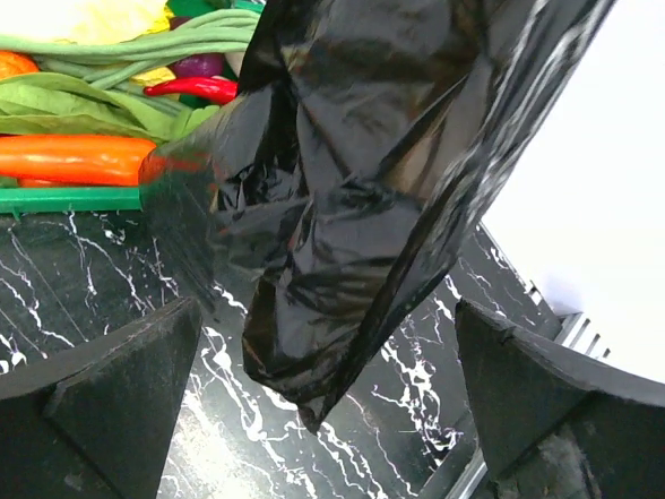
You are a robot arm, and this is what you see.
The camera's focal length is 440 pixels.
which of point column 573, row 320 and point column 524, row 395 does the camera see from farther away
point column 573, row 320

Can you tell if point column 495, row 440 is closer to the camera than point column 27, row 317? Write 1 for yes and 0 for no.
1

what depth is point column 28, row 74 at
(Unit: metres)
0.347

depth of point column 403, row 395
(Unit: metres)
0.521

Report the depth value at point column 637, row 50. (Unit: metres)
0.497

What's the as-the-crow-flies distance from point column 28, row 74 to point column 637, row 50? (Unit: metres)
0.612

